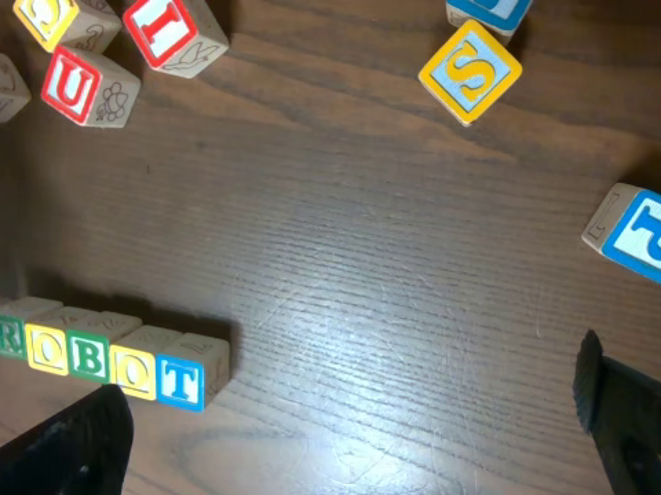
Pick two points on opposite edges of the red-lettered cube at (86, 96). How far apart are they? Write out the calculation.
Actual span ≈ 3.5 cm
Edges: (77, 122), (101, 56)
Span in pixels = √((101 - 77)² + (122 - 56)²) = 70 px
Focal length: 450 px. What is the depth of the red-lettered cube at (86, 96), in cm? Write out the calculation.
Depth = focal length · actual span / span in pixels = 450 · 3.5 / 70 = 22.5 cm
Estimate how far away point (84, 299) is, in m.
0.28
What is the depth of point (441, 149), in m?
0.21
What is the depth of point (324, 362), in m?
0.25
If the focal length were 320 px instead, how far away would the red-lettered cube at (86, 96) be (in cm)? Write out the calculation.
Depth = focal length · actual span / span in pixels = 320 · 3.5 / 70 = 16.0 cm
